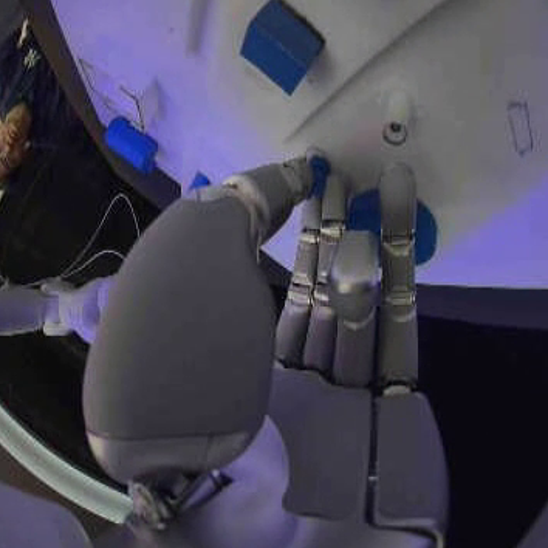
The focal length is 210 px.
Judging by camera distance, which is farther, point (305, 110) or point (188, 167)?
point (188, 167)

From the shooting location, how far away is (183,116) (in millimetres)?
133

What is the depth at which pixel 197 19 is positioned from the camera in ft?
0.202

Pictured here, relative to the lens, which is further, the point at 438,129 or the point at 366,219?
the point at 366,219

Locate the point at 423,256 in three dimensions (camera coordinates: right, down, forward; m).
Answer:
(0.096, -0.007, 0.115)

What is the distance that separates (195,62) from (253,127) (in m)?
0.046

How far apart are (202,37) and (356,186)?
0.108 metres

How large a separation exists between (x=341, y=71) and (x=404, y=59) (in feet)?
0.079

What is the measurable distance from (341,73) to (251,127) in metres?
0.066

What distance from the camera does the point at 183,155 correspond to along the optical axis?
0.618ft

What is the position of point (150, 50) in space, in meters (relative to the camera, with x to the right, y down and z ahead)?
(-0.072, -0.105, 0.081)

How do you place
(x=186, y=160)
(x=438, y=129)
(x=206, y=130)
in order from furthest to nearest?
(x=186, y=160)
(x=206, y=130)
(x=438, y=129)

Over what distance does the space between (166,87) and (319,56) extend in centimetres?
11.7

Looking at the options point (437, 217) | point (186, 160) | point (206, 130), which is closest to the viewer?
point (437, 217)

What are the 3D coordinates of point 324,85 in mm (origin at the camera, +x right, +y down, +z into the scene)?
(21, -59, 68)

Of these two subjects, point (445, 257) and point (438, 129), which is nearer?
point (438, 129)

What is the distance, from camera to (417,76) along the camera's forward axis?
5.1 cm

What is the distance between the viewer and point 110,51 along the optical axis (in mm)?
80

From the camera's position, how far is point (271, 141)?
0.380 ft

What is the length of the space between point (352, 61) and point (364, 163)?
49mm

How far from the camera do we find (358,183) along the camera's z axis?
4.40 inches

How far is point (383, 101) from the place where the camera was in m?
0.066

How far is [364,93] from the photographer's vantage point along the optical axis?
2.66 inches
